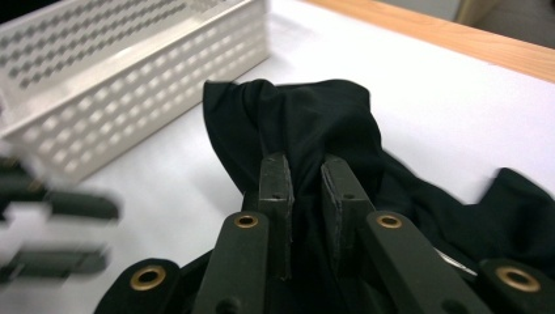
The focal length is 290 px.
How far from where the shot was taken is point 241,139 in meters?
0.168

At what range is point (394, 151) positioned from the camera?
254 mm

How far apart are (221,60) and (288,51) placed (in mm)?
100

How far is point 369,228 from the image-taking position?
66mm

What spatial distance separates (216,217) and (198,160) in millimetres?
68

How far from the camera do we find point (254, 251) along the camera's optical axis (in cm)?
5.9

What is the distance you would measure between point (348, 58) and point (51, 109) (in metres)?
0.304

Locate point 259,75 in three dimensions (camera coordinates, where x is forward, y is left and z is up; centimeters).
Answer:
(34.8, 2.1, 10.0)

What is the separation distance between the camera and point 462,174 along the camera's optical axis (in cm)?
23.2

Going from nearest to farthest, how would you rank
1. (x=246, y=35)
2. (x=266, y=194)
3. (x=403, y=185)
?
(x=266, y=194), (x=403, y=185), (x=246, y=35)

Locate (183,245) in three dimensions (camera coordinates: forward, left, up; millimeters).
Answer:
(226, 74, -71)

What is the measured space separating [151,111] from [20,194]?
0.142 meters

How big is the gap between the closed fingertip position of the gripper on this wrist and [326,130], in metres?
0.030

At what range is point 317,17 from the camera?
416 millimetres

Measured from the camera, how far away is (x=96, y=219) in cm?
17.7

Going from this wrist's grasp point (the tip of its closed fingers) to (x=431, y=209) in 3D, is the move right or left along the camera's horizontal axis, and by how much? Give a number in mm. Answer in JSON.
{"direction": "right", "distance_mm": 104}

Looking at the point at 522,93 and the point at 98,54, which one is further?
the point at 98,54

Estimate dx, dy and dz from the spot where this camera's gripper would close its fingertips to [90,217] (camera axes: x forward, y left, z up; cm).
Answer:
(6.3, 12.4, -3.1)

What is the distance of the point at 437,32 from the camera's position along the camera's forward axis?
39.0cm

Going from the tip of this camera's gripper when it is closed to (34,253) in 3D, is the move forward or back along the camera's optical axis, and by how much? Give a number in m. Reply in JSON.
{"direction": "forward", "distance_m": 0.029}

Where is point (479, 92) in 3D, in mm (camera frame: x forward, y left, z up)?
(284, -204, 65)

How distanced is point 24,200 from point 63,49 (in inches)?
11.56

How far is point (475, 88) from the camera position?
28.8 cm

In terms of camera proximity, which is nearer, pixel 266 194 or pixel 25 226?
pixel 266 194

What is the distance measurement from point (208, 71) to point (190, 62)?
0.026 m

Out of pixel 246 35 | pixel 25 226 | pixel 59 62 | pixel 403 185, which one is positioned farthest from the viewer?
pixel 59 62
